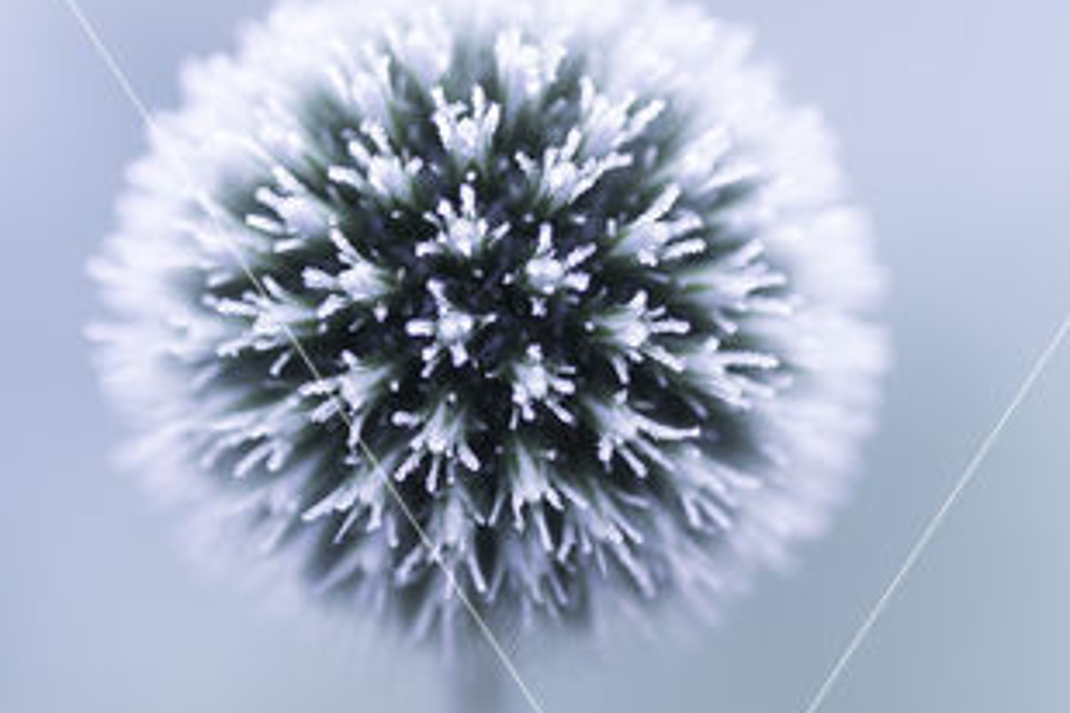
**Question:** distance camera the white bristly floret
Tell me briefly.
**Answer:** The white bristly floret lies at roughly 16.8 centimetres from the camera.

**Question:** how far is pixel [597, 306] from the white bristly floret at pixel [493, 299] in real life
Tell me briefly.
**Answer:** From the white bristly floret at pixel [493, 299] to pixel [597, 306] it is 0.5 centimetres.

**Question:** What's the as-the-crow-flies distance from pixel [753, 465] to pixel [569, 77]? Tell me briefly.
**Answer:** A string stretched from pixel [753, 465] to pixel [569, 77] would measure 2.3 centimetres.

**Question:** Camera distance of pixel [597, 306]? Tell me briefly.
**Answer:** The range from the camera to pixel [597, 306] is 16.9 centimetres.

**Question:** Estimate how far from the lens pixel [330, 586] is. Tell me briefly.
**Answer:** Pixel [330, 586] is at a depth of 17.5 centimetres.

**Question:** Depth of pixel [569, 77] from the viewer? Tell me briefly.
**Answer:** The camera sees pixel [569, 77] at a depth of 17.3 centimetres.

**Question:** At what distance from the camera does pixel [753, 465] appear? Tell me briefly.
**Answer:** The camera sees pixel [753, 465] at a depth of 17.7 centimetres.

